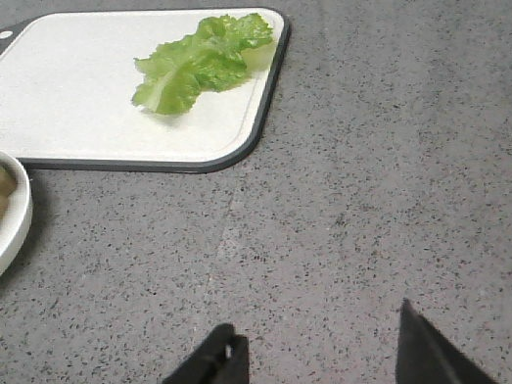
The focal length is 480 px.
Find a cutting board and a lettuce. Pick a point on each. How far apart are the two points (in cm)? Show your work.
Cutting board: at (78, 88), depth ≈ 46.6 cm
Lettuce: at (202, 61), depth ≈ 44.5 cm
Offset across the image ≈ 12.4 cm
Depth offset = 46.6 - 44.5 = 2.1 cm
Straight-line distance = sqrt(offset across the image^2 + depth offset^2) = sqrt(12.4^2 + 2.1^2) = 12.6 cm
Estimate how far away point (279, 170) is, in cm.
38.0
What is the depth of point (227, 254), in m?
0.334
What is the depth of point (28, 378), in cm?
29.1
